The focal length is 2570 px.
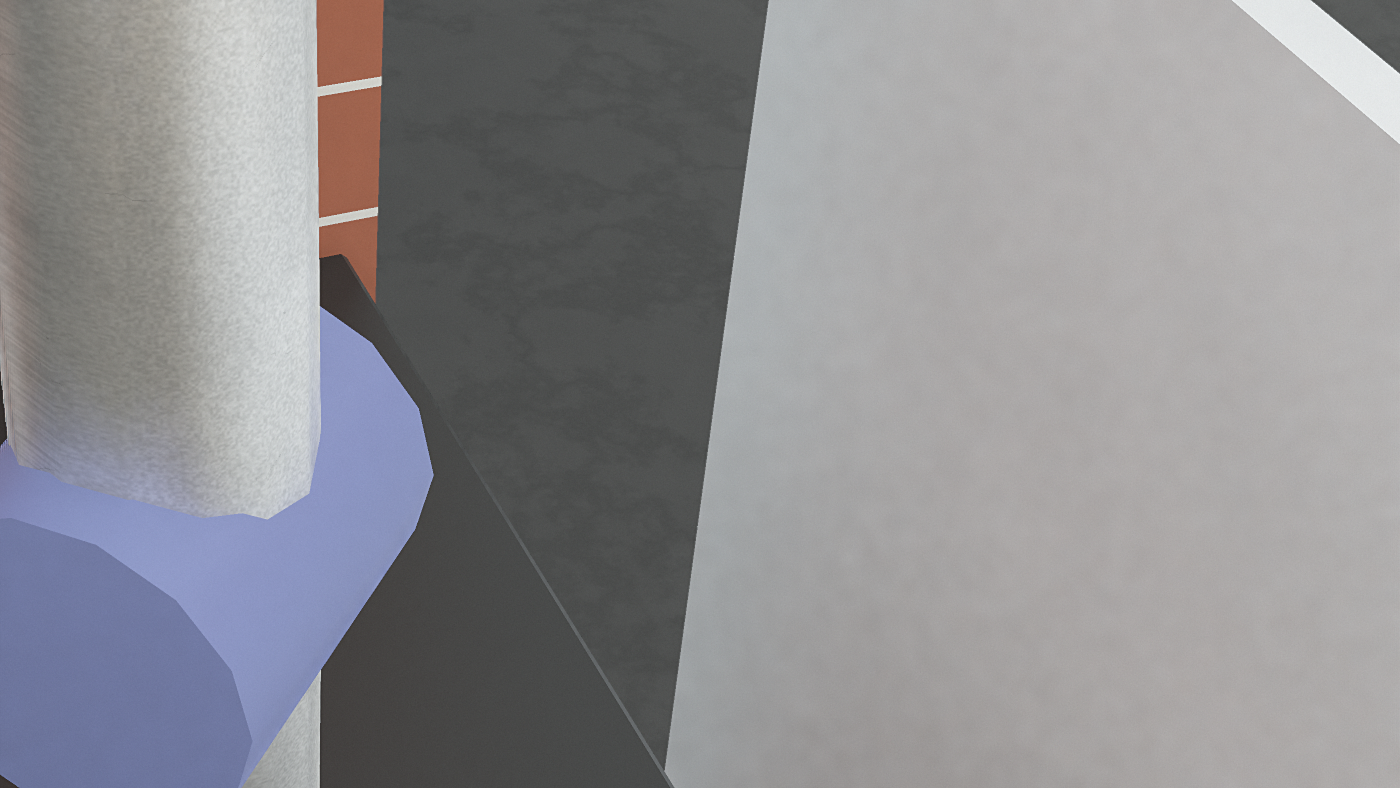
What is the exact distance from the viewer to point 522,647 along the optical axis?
0.688m

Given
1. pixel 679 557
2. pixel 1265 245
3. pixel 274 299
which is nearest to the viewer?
pixel 274 299

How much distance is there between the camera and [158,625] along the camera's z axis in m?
0.408

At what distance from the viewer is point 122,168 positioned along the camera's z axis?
371 mm

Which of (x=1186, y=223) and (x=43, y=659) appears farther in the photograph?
(x=1186, y=223)

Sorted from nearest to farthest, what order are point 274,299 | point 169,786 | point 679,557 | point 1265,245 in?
point 274,299 → point 169,786 → point 1265,245 → point 679,557

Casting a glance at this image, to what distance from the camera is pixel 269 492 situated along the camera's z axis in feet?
1.383

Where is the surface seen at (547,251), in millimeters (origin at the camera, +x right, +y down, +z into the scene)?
(-142, -133, 2398)

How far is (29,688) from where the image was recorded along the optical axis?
1.406 ft

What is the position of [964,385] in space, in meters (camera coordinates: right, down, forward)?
(0.082, -0.003, 0.794)

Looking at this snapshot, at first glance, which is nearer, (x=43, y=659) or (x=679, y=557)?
(x=43, y=659)

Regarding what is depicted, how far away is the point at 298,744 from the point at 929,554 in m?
0.398

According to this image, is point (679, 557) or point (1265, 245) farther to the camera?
point (679, 557)

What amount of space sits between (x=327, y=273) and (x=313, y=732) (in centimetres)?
34.8

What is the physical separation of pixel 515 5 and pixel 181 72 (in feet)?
7.891

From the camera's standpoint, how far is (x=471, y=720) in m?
0.665

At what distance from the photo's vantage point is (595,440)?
2193 mm

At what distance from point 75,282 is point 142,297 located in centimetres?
1.0

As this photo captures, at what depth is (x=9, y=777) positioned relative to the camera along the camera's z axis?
445 millimetres

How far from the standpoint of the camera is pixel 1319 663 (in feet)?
2.163

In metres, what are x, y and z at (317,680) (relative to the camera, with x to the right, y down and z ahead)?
(-0.070, 0.053, 0.473)

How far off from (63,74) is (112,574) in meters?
0.085
